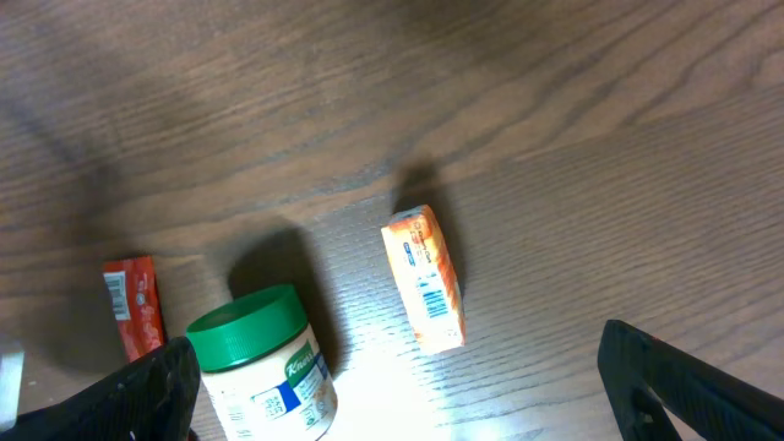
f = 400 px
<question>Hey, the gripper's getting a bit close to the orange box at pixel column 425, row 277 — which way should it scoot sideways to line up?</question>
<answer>Right.</answer>
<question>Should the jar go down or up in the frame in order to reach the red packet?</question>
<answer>Up.</answer>
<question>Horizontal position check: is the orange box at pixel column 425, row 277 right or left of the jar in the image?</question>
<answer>Right.</answer>
